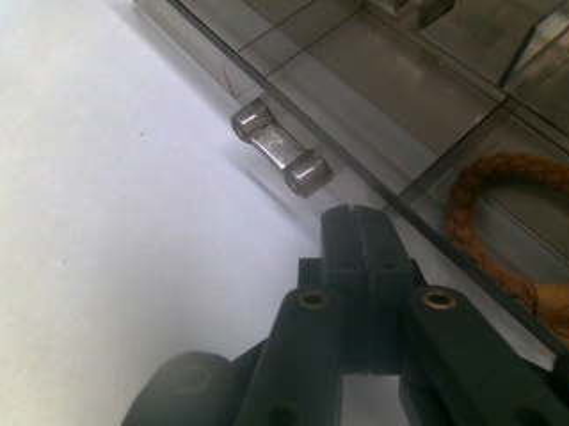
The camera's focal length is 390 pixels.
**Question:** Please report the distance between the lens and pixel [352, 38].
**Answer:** It's about 14.2 centimetres away.

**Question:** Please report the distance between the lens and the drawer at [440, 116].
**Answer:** It's about 11.9 centimetres away.

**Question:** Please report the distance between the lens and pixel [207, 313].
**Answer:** It's about 11.7 centimetres away.

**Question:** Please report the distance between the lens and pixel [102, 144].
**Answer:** It's about 14.6 centimetres away.

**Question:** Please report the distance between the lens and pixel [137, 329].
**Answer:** It's about 11.8 centimetres away.

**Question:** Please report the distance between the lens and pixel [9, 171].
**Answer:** It's about 14.7 centimetres away.

